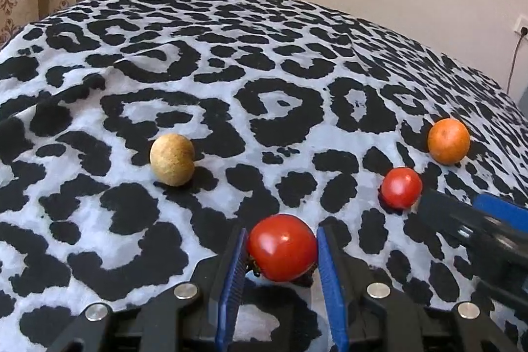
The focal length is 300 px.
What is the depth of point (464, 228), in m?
0.113
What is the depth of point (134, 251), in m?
0.124
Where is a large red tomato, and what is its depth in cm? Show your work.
Location: (283, 247)
Edges: (266, 217), (301, 275)
Size in the image = √((301 − 266)² + (275 − 217)²) = 68 px
Physical size ≈ 2.8 cm
Depth = focal length × physical size / size in the image = 300 × 2.8 / 68 = 12.4 cm
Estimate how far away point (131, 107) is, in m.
0.185
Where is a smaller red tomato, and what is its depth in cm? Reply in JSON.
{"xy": [402, 187], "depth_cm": 18.0}
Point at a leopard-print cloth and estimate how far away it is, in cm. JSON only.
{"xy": [89, 225], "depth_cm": 12.5}
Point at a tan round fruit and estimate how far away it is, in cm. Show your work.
Location: (172, 158)
Edges: (172, 133), (172, 187)
Size in the image = 187 − 133 = 54 px
Physical size ≈ 2.8 cm
Depth = focal length × physical size / size in the image = 300 × 2.8 / 54 = 15.6 cm
